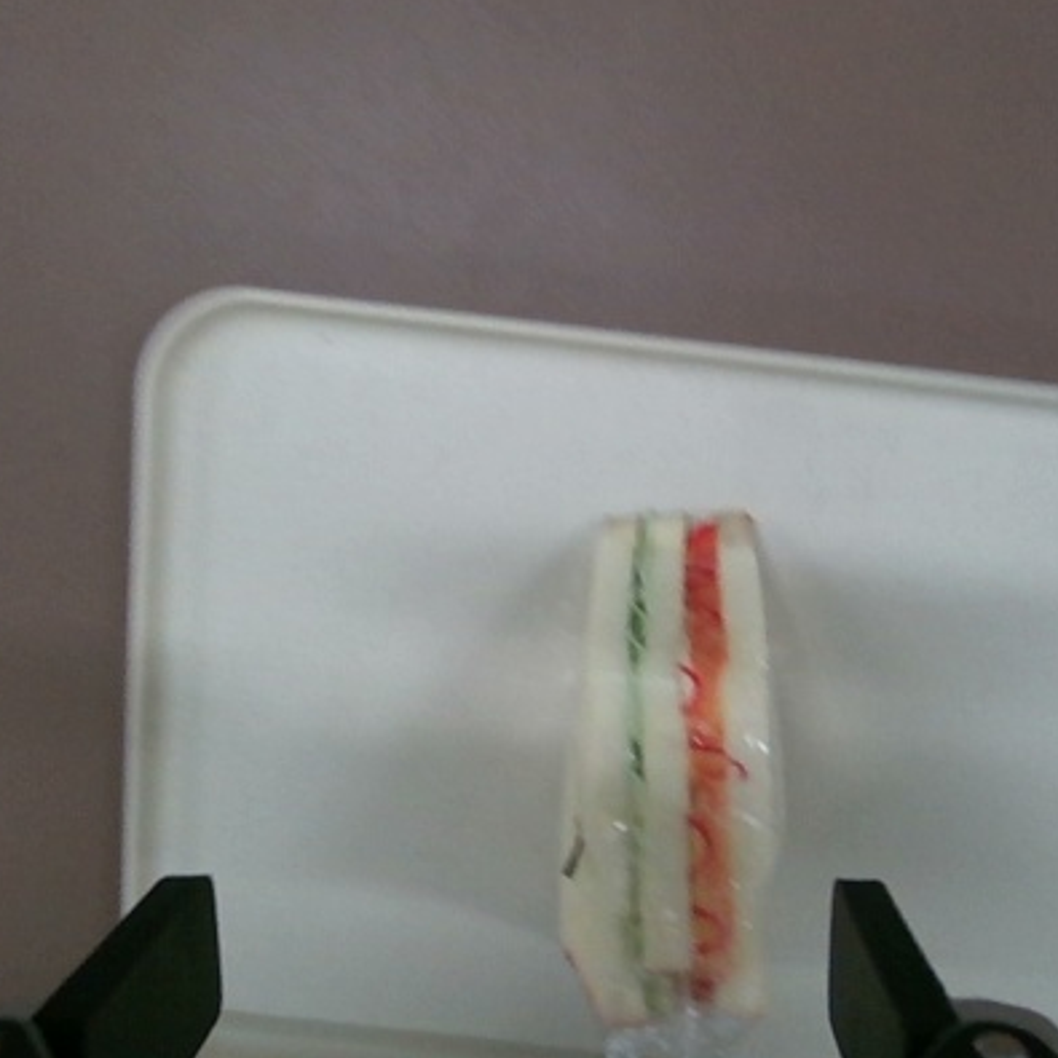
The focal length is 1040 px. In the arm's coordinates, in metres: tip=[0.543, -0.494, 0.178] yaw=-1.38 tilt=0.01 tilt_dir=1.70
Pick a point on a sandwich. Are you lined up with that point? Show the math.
Sandwich: pixel (670, 772)
Spot straight below the gripper: (576, 633)
Error right in the image ≈ 0.027 m
Error up in the image ≈ -0.022 m
Image right, in the arm's axes = (cos(yaw), sin(yaw)) = (cos(-1.38), sin(-1.38)) = (0.190, -0.982)
Image up, in the arm's axes = (-sin(yaw), cos(yaw)) = (0.982, 0.190)
Move = error right × image right + error up × image up = 0.027 × (0.190, -0.982) + (-0.022) × (0.982, 0.190) = (-0.016, -0.031) m
New position = tip + move = (0.543, -0.494) + (-0.016, -0.031) = (0.527, -0.525) m
Distance to move = √((-0.016)² + (-0.031)²) = 0.035 m
Lined up (within 0.02 m)? 0.035 ≥ 0.02, so no
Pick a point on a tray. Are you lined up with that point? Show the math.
Tray: pixel (285, 598)
Spot straight below the gripper: (576, 633)
Error right in the image ≈ -0.094 m
Error up in the image ≈ 0.013 m
Image right, in the arm's axes = (cos(yaw), sin(yaw)) = (cos(-1.38), sin(-1.38)) = (0.190, -0.982)
Image up, in the arm's axes = (-sin(yaw), cos(yaw)) = (0.982, 0.190)
Move = error right × image right + error up × image up = -0.094 × (0.190, -0.982) + 0.013 × (0.982, 0.190) = (-0.005, 0.095) m
New position = tip + move = (0.543, -0.494) + (-0.005, 0.095) = (0.538, -0.399) m
Distance to move = √((-0.005)² + 0.095²) = 0.095 m
Lined up (within 0.02 m)? 0.095 ≥ 0.02, so no
